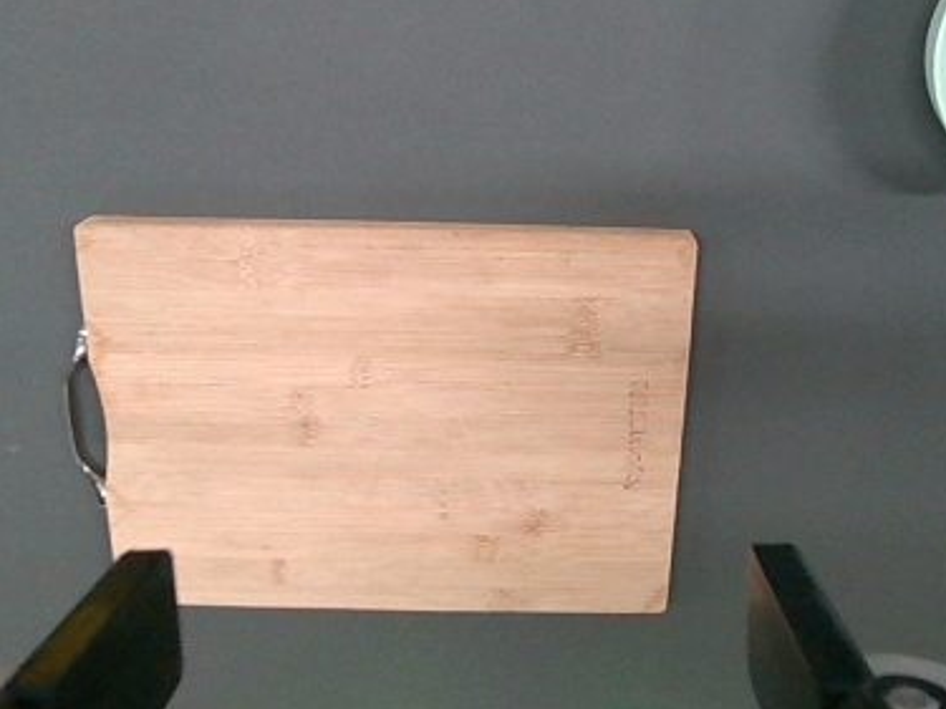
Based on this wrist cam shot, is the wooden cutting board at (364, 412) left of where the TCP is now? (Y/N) Y
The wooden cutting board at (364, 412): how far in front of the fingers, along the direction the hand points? About 37.8 centimetres
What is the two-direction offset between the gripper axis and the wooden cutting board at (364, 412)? Left by 8.1 centimetres / down by 6.7 centimetres
